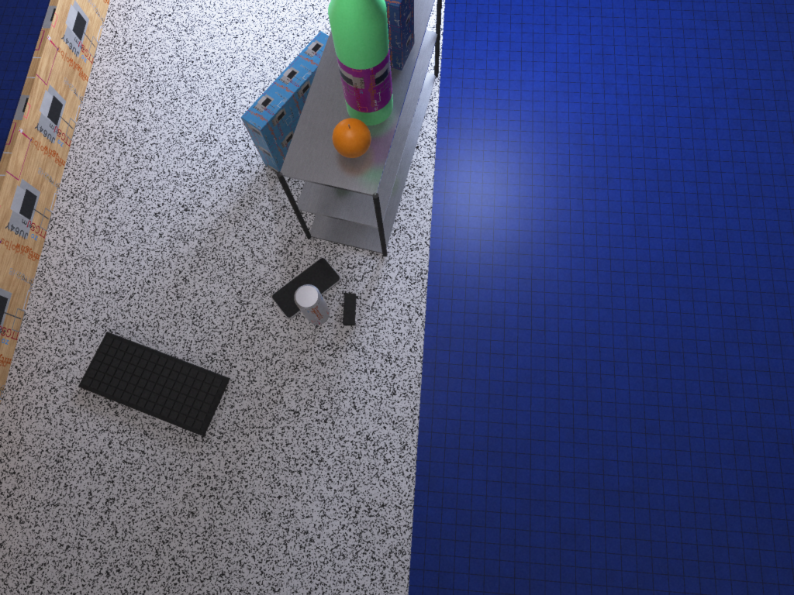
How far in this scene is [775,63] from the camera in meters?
2.20

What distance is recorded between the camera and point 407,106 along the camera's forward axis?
123.0 centimetres

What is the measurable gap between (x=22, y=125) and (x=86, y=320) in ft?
1.47

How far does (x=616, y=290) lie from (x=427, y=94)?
3.302 ft

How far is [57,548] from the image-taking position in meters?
1.13

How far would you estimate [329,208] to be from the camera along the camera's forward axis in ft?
3.83

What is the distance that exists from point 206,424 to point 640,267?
153.4 cm

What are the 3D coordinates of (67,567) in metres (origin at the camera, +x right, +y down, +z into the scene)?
(-0.656, 0.537, 1.123)

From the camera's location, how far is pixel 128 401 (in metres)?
1.20

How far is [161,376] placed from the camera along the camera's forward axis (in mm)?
1214

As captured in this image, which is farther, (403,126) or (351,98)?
(403,126)

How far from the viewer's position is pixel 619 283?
77.57 inches

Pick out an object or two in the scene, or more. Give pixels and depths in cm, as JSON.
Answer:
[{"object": "phone", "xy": [310, 275], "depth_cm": 127.4}, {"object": "can", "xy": [312, 304], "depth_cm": 112.3}]

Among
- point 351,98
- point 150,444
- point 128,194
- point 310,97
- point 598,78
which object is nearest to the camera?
point 351,98

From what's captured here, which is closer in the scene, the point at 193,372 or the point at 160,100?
the point at 193,372

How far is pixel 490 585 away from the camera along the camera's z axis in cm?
171.1

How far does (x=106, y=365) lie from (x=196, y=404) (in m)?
0.22

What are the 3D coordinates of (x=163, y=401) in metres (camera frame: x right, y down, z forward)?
(-0.494, 0.221, 1.195)
